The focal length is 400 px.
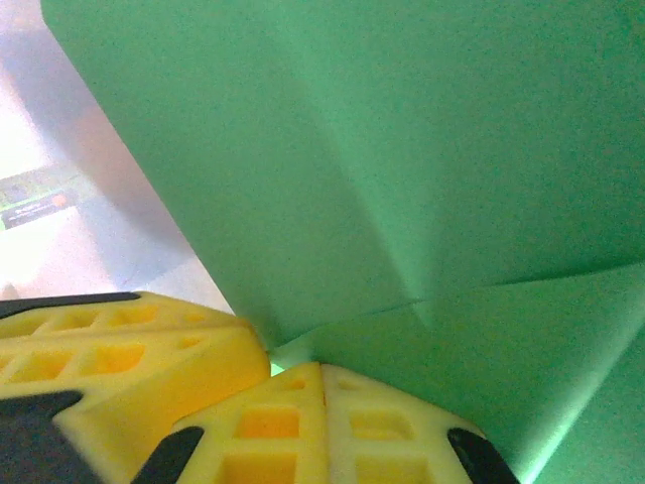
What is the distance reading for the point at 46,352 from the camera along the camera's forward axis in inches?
3.10

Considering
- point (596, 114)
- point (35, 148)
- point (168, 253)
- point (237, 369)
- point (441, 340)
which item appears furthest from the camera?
point (35, 148)

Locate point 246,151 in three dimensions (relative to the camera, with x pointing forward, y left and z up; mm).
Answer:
(74, 14, 17)

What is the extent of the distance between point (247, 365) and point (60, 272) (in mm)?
227

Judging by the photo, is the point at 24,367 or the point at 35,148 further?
the point at 35,148

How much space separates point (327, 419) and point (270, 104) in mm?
53

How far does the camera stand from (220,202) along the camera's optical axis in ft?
0.28

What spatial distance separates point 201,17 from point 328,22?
0.089ft

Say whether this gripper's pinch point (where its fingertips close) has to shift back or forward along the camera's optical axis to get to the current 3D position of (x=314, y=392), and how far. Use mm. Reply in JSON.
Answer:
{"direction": "back", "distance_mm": 19}

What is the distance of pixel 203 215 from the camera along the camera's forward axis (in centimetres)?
9.5

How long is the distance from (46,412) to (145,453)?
0.057 ft

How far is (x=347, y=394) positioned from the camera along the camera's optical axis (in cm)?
7.5

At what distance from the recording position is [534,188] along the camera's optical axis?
0.144 feet

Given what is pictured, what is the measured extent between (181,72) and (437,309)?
6.4cm

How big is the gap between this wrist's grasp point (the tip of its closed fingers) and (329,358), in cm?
1.1

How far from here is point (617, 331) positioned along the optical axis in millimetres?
44

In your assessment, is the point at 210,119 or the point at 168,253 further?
the point at 168,253

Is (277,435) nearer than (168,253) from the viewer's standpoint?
Yes

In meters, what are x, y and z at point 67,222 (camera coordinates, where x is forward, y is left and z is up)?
(0.190, 0.123, 0.010)

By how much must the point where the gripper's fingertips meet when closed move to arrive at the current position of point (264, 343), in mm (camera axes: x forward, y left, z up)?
(11, 16, 7)

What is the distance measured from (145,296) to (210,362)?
3.6cm

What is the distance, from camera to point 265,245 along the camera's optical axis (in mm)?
83

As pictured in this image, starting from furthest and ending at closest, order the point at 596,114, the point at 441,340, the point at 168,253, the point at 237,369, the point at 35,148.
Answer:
the point at 35,148
the point at 168,253
the point at 237,369
the point at 441,340
the point at 596,114

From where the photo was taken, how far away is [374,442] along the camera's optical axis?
6.0 cm

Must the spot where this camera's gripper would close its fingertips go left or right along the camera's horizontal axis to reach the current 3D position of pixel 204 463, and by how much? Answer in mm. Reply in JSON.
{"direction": "left", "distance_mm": 18}

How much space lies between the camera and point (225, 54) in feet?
0.22

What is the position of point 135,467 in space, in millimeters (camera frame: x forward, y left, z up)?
(67, 31, -38)
